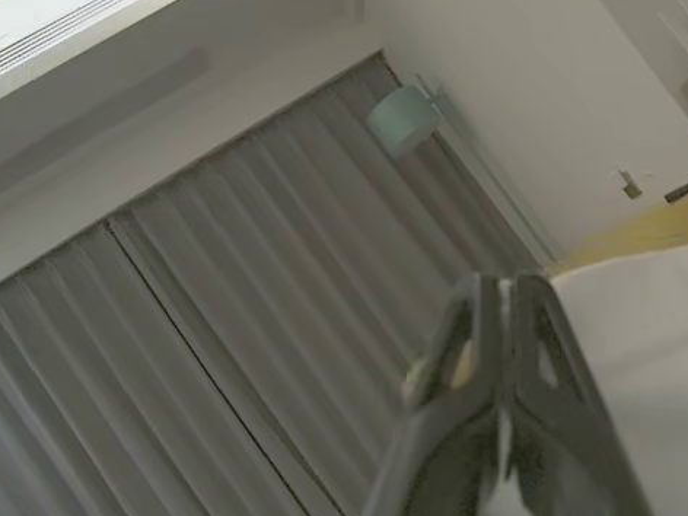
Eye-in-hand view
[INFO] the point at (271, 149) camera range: 363 cm
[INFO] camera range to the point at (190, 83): 355 cm
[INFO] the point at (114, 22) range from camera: 279 cm
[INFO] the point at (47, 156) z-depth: 346 cm
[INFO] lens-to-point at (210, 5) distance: 306 cm
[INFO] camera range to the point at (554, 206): 278 cm
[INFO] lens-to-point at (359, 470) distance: 330 cm
